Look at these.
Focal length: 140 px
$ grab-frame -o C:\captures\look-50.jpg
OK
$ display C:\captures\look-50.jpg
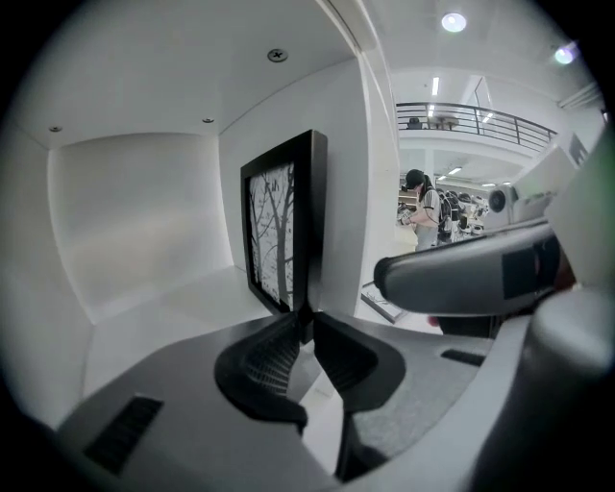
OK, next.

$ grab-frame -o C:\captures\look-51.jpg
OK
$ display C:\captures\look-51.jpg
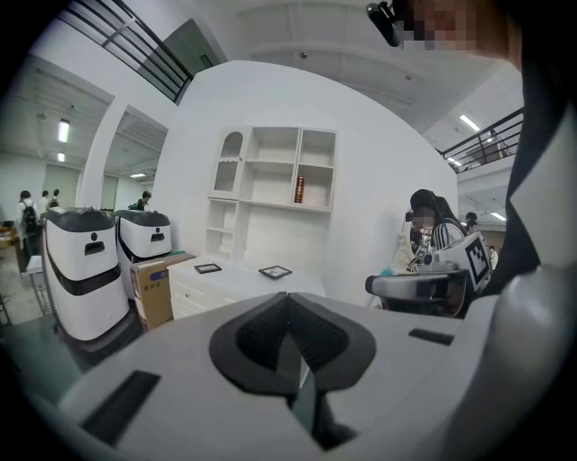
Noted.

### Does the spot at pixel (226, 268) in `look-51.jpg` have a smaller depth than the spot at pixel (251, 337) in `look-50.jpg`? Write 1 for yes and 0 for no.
0

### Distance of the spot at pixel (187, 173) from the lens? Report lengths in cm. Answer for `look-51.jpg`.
136.0 centimetres

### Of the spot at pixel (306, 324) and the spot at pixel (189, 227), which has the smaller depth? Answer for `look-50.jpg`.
The spot at pixel (306, 324)

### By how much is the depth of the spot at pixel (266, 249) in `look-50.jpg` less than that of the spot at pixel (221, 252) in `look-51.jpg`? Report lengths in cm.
110.2 centimetres

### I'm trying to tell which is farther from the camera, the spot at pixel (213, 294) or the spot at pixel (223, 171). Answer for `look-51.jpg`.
The spot at pixel (223, 171)

